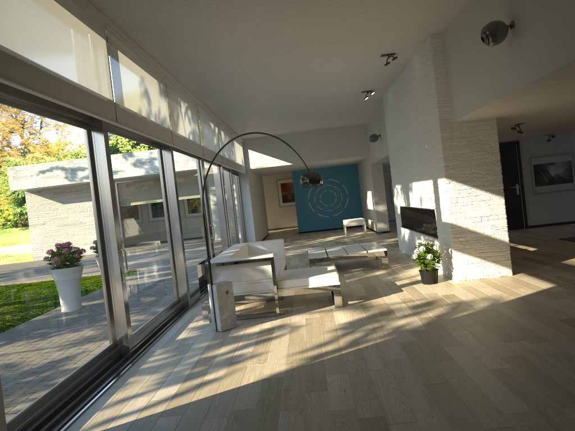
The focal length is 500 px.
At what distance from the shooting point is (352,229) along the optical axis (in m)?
16.4

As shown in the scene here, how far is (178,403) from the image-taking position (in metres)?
3.26

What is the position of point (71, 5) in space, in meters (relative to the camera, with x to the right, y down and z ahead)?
(-1.64, -1.55, 3.77)

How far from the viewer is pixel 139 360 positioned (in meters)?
4.34

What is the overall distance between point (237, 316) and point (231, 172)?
6871 mm

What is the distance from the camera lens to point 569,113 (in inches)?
260

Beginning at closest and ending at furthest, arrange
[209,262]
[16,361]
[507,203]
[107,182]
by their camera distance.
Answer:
1. [16,361]
2. [107,182]
3. [209,262]
4. [507,203]

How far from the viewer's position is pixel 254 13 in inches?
188

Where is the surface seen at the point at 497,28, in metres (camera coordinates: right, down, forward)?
(1.72, -1.48, 4.08)

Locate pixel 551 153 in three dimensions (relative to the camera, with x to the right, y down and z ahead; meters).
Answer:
(5.82, -1.23, 10.97)

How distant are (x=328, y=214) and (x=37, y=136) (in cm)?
1416

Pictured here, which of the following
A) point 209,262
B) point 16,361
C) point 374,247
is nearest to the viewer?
point 16,361

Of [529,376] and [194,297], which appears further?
[194,297]

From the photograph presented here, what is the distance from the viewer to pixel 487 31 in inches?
162

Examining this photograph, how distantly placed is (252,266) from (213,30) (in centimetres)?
251

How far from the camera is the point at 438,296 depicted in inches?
216

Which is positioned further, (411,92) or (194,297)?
(411,92)

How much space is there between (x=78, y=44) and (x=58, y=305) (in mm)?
1982

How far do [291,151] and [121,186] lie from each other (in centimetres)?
934

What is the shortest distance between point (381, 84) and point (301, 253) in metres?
4.21

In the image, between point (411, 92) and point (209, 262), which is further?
point (411, 92)

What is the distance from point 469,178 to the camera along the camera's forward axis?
6.12 meters

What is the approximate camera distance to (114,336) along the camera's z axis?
446cm
